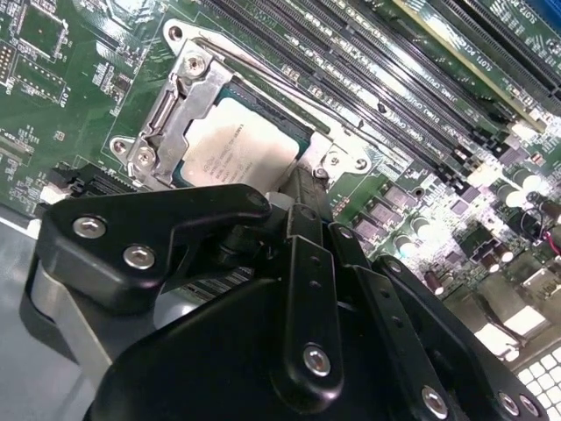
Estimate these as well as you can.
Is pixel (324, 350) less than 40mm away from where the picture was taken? no
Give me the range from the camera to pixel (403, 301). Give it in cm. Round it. 11
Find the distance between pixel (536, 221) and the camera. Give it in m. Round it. 0.16
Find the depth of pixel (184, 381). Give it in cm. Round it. 6
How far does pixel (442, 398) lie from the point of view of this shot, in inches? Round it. 3
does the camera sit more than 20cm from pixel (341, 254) no
